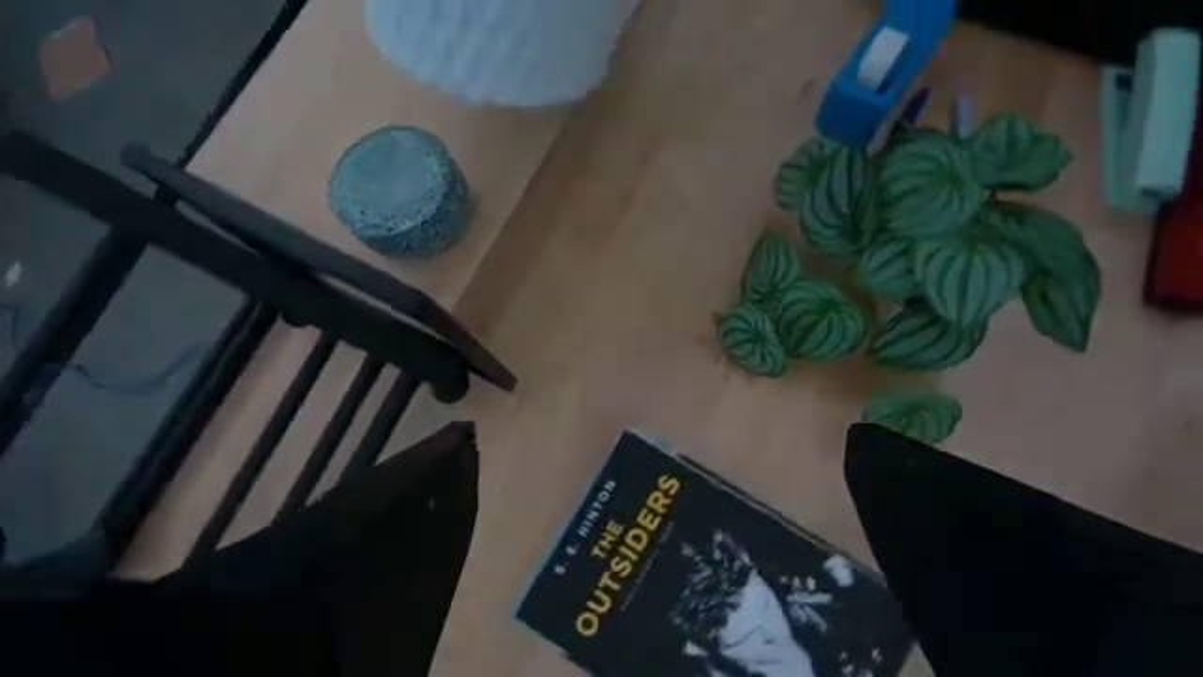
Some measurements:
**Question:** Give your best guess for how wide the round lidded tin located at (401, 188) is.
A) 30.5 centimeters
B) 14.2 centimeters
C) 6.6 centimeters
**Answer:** C

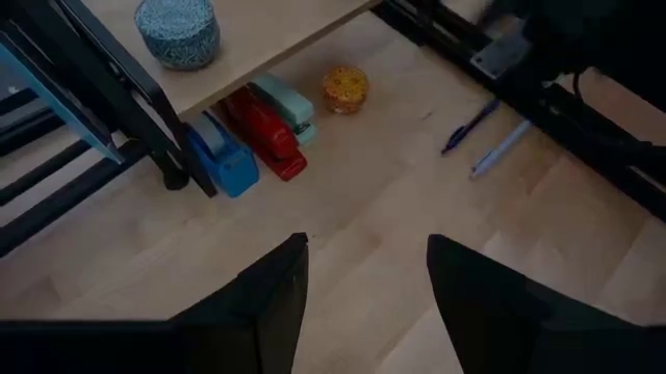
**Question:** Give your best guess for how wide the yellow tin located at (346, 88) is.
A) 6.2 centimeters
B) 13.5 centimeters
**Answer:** A

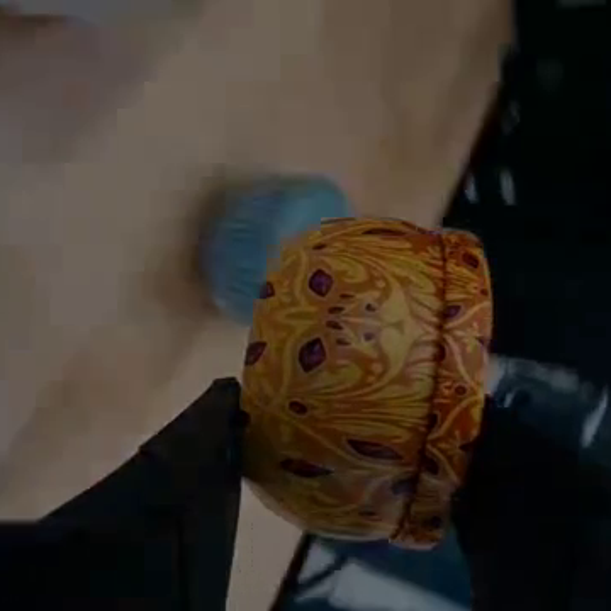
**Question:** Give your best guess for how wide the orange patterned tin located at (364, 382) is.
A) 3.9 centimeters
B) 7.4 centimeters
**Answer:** A

